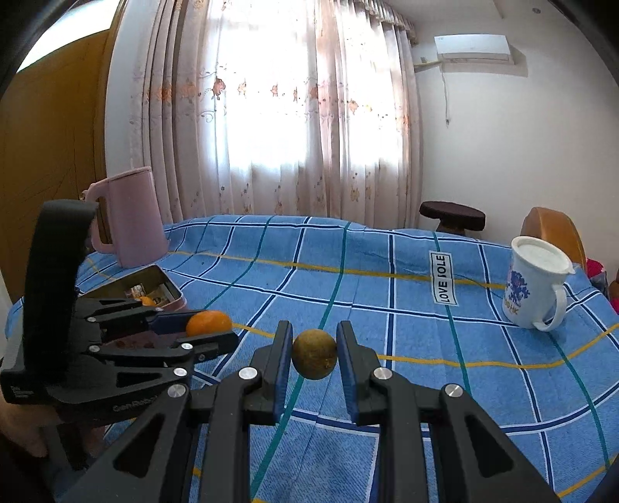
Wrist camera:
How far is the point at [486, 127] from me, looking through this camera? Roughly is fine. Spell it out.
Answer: one hundred forty-eight centimetres
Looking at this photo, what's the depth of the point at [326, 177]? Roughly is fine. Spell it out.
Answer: one hundred forty-four centimetres
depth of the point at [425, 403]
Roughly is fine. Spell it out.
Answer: six centimetres
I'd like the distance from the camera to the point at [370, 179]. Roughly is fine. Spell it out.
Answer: one hundred seventy-five centimetres
